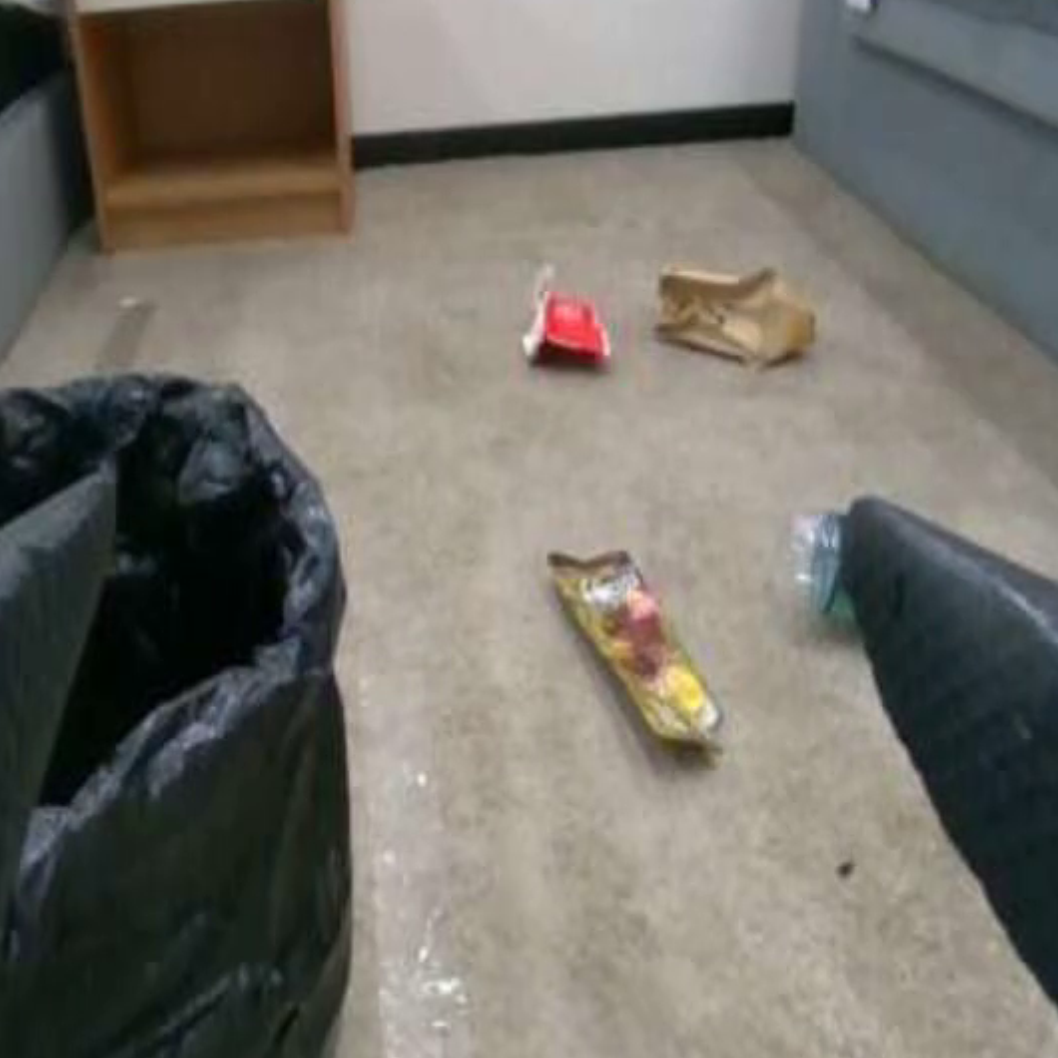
Input: What length does the gold snack wrapper have? Tell me briefly.
Output: At its longest, the gold snack wrapper measures roughly 0.184 metres.
